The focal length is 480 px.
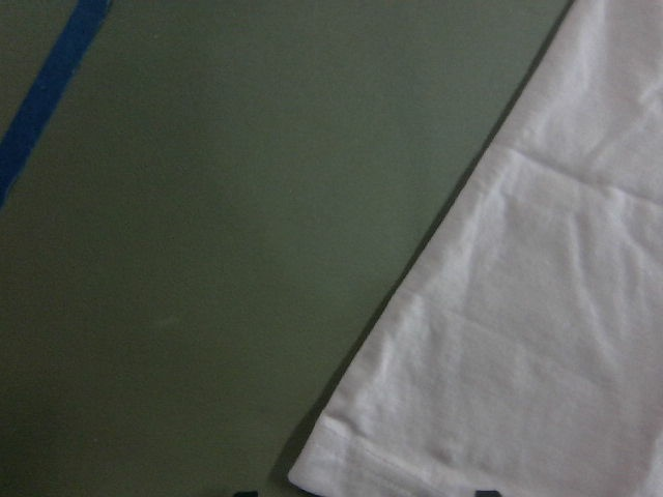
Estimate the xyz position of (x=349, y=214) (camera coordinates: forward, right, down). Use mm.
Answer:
(165, 6, -12)

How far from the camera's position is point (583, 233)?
0.563 ft

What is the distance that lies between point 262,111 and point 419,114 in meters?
0.054

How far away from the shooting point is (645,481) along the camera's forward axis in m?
0.173

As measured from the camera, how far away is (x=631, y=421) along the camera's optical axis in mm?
173

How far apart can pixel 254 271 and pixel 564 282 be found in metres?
0.109

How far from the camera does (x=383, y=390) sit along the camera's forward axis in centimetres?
16.5

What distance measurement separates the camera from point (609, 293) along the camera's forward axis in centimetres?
17.2

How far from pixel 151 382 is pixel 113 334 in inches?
0.79

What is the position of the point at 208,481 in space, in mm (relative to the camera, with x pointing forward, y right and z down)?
(159, -41, 76)

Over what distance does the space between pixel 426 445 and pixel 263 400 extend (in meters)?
0.058

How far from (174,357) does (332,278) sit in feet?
0.191

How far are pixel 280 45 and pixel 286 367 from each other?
0.358 ft

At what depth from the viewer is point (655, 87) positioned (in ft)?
0.574

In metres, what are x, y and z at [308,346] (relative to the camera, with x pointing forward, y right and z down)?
(0.163, -0.008, 0.032)

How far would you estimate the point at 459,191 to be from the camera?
0.168 meters

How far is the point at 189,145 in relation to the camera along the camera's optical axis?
0.526ft

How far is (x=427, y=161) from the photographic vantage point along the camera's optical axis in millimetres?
167
